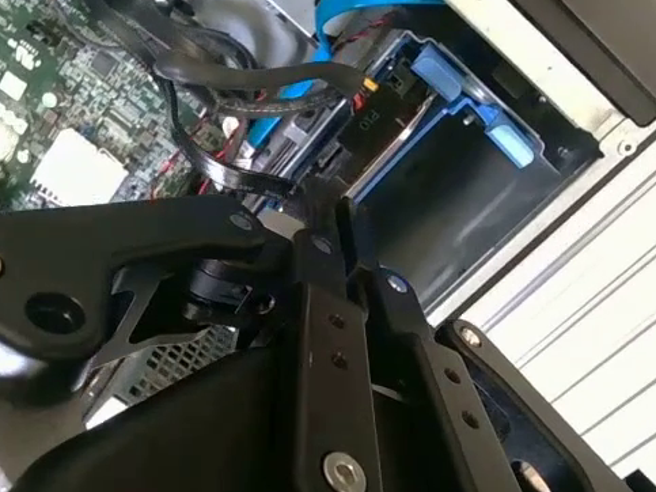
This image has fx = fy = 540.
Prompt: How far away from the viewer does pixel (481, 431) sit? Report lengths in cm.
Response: 8.5 cm

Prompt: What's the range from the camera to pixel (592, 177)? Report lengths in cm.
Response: 16.2 cm

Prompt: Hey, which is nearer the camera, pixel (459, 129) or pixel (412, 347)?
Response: Pixel (412, 347)

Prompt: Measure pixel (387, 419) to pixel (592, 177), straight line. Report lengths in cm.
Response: 11.1 cm

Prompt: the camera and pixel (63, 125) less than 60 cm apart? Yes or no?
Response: Yes

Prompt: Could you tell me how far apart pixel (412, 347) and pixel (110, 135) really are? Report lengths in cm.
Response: 26.9 cm

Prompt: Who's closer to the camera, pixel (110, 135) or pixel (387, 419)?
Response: Pixel (387, 419)

